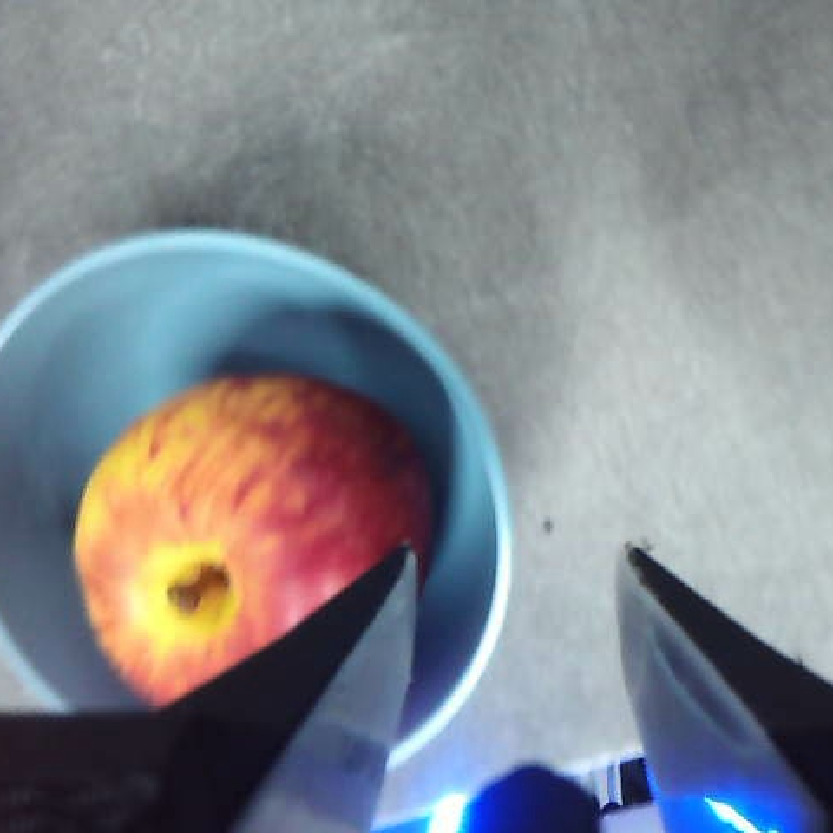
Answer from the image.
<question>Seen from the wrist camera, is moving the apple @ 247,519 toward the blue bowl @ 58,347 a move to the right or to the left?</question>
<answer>left</answer>
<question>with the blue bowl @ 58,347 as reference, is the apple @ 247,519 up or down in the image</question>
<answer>down</answer>
